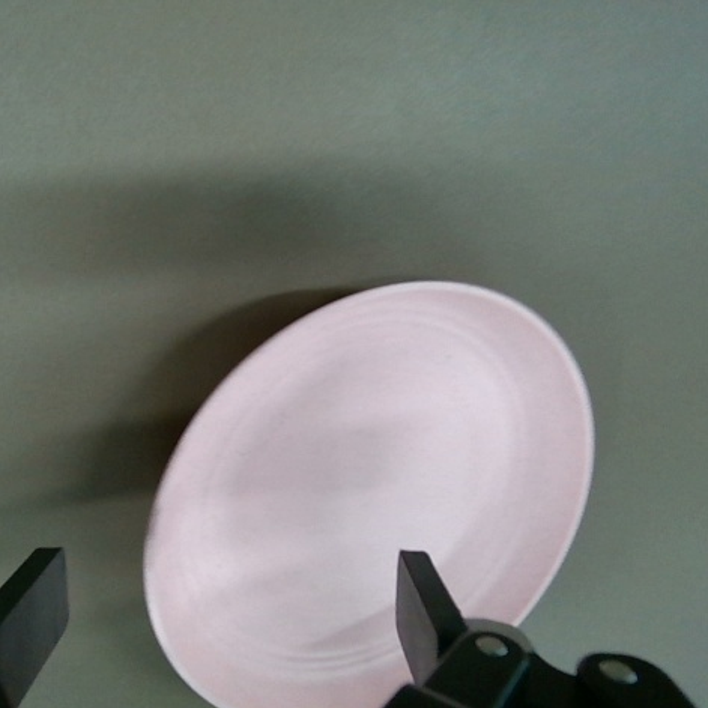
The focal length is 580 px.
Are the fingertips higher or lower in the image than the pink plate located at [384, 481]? The fingertips are lower in the image.
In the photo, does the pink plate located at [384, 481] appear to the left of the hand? no
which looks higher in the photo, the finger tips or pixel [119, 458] Pixel [119, 458] is higher in the photo.
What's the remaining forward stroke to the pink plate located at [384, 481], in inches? The pink plate located at [384, 481] is 3 in ahead.
